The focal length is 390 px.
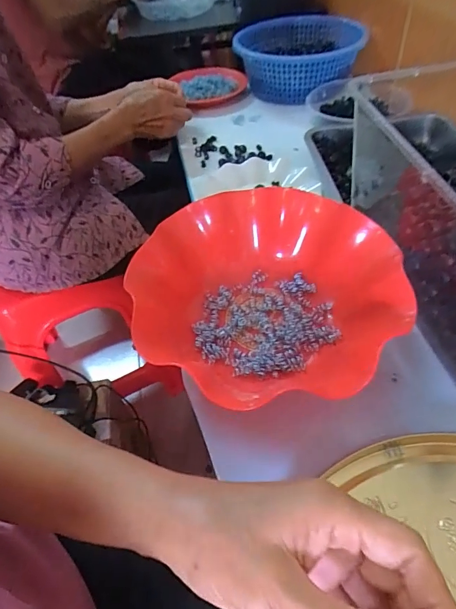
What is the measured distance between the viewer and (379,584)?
18.8cm

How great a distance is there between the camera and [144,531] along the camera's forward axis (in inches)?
7.59

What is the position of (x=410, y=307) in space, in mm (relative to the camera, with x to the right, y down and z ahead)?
(136, 2, 289)

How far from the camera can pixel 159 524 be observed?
19.1 centimetres

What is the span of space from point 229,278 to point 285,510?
251mm

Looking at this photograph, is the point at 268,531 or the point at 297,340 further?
the point at 297,340

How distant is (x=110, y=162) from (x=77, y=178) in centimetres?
15.2

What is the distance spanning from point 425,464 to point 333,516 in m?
0.149

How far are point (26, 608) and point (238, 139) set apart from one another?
0.804 m

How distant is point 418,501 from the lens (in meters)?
0.270

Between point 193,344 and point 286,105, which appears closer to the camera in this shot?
point 193,344

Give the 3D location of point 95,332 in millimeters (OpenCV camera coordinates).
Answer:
(-435, 91, 1284)

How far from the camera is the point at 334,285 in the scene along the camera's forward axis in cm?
37.6

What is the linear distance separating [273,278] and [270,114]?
55.2 centimetres

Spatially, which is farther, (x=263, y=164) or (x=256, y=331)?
(x=263, y=164)

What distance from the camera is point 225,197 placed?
393 millimetres

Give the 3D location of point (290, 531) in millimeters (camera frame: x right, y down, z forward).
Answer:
(28, 102, 174)

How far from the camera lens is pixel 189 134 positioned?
2.701 ft

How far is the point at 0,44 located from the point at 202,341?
0.623m

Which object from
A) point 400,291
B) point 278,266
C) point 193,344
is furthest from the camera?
point 278,266

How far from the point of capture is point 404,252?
33.2cm

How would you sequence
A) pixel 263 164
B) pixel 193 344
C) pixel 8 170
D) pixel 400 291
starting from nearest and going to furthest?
pixel 400 291
pixel 193 344
pixel 8 170
pixel 263 164

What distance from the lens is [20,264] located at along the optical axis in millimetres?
682
